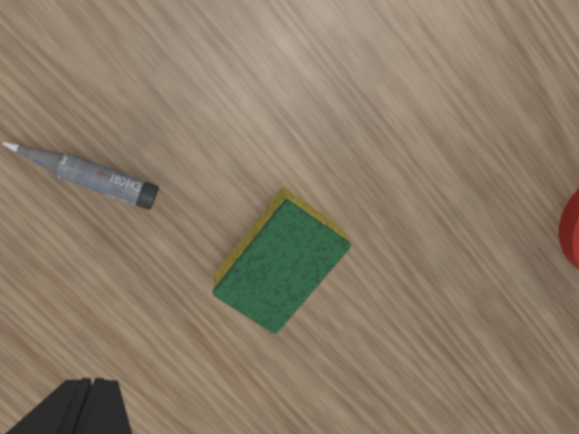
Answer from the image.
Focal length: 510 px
> What do the fingertips have to move, sideways, up/down and forward/back, to reach point (231, 33)?
right 3.0 cm, up 6.1 cm, forward 25.7 cm
> Distance between end-effector fingertips and the marker?
about 24.6 cm
> How far does point (391, 344) sit to either side of the jaws?
right 15.7 cm
> what's the forward distance to the sponge from the fingertips along the gripper's pointing direction
about 21.9 cm
